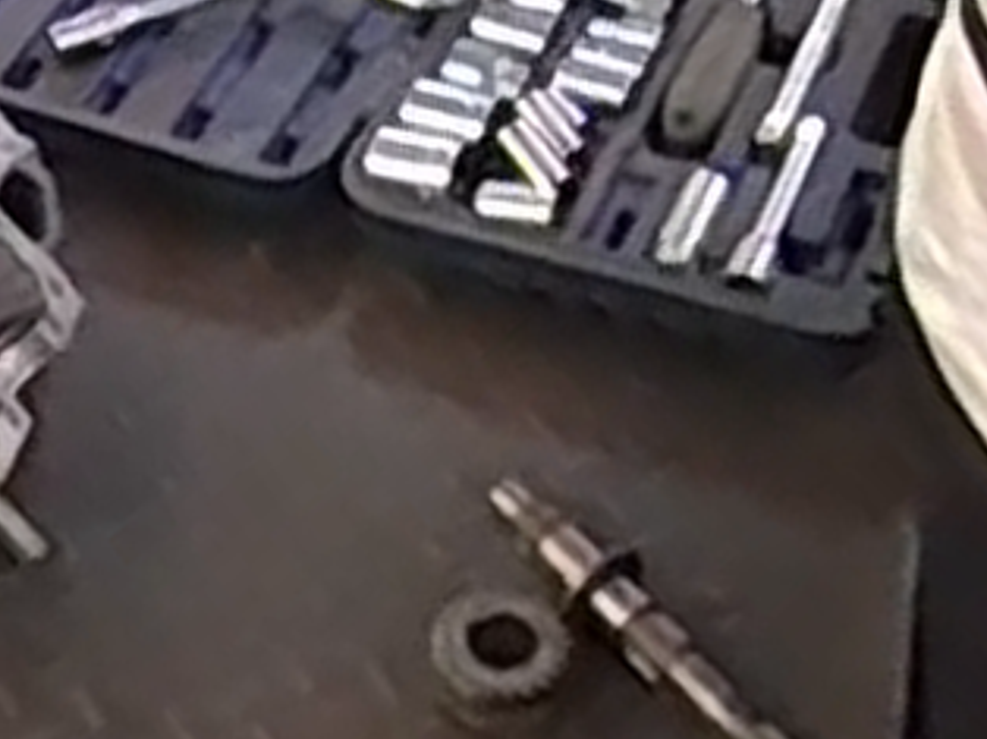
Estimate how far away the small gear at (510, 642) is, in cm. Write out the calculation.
Edges: (428, 649), (573, 649)
True span ≈ 6.1 cm
Span in pixels = 573 − 428 = 145 px
Focal length ≈ 2490 px
Distance from the camera = focal length × true span / span in pixels = 2490 × 6.1 / 145 = 104.8 cm
